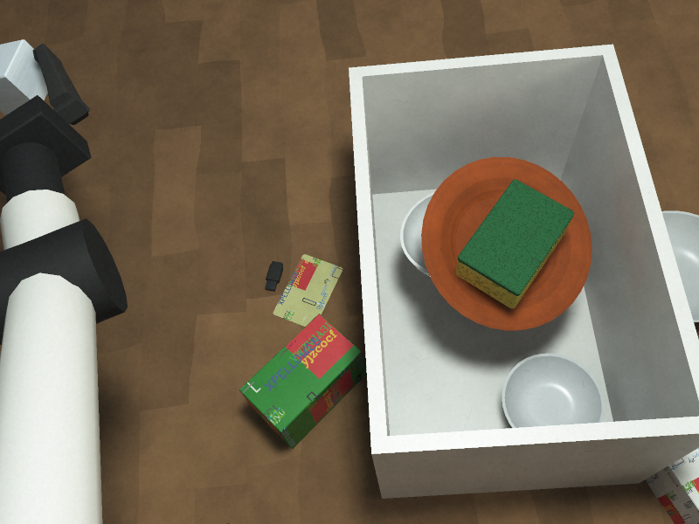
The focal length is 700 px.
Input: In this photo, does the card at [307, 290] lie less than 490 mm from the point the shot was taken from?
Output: no
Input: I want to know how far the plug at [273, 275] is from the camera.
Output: approx. 840 mm
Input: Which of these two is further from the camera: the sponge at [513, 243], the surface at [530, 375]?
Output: the surface at [530, 375]
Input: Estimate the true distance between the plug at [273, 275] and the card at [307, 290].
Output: approx. 45 mm
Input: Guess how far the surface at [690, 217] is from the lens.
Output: approx. 800 mm
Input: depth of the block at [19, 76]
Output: approx. 608 mm
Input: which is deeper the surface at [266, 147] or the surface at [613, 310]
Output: the surface at [266, 147]
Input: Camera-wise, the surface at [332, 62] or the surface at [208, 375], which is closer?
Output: the surface at [208, 375]
